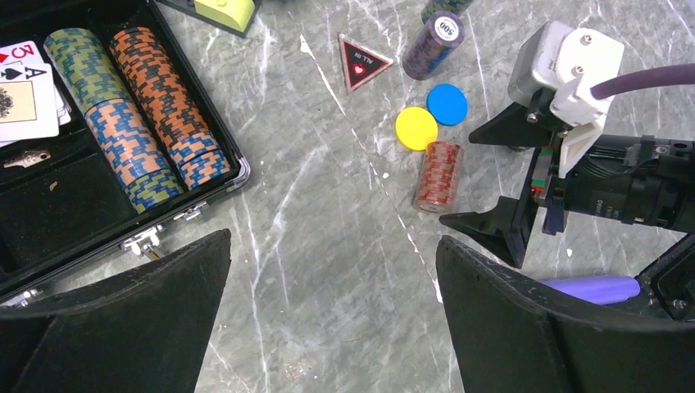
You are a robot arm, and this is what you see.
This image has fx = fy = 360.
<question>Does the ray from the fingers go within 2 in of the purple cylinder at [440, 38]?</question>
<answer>Nope</answer>
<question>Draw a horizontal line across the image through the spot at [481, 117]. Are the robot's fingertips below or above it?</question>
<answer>In the image, the robot's fingertips are below the spot at [481, 117].</answer>
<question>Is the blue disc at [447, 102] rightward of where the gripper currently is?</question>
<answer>Yep</answer>
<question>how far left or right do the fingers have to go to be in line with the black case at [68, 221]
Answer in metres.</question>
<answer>Just about 0.227 m left.</answer>
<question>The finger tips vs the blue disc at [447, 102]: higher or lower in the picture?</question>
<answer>The finger tips are lower in the picture.</answer>
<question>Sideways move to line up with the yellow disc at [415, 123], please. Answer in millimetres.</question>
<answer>Probably 80 mm right.</answer>
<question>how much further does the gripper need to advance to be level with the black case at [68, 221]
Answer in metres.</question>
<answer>The black case at [68, 221]: 0.087 m.</answer>
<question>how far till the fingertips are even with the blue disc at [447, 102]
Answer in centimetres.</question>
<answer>Close to 26.1 cm.</answer>
